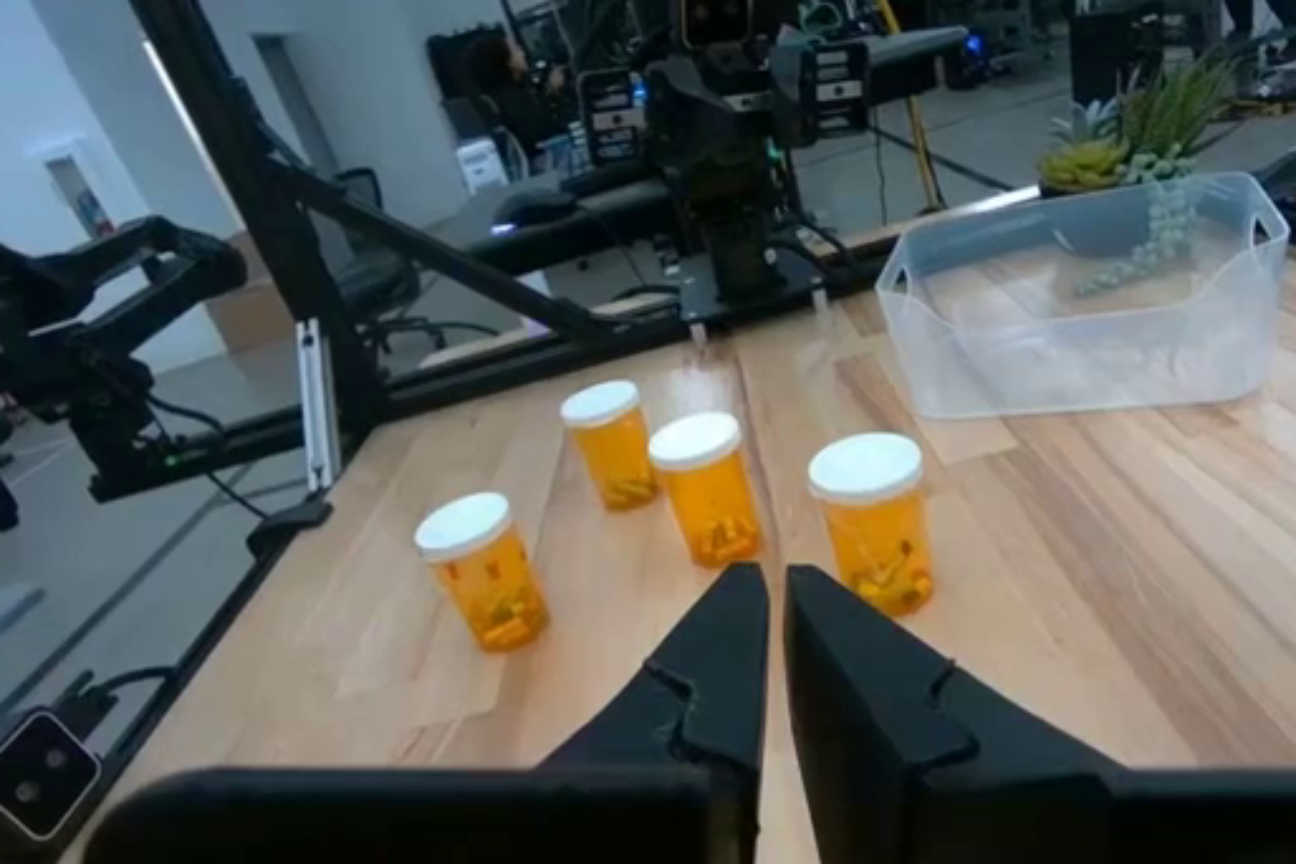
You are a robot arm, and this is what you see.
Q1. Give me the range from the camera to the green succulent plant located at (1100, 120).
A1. Approximately 63 cm.

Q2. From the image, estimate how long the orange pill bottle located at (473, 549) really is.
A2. Approximately 8 cm.

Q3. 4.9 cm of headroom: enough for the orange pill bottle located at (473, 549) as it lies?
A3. No.

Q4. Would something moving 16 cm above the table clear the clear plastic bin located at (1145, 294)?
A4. Yes.

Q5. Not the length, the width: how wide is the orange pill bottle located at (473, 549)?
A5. Approximately 4 cm.

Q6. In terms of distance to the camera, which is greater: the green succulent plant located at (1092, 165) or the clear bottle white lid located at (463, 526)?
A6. The green succulent plant.

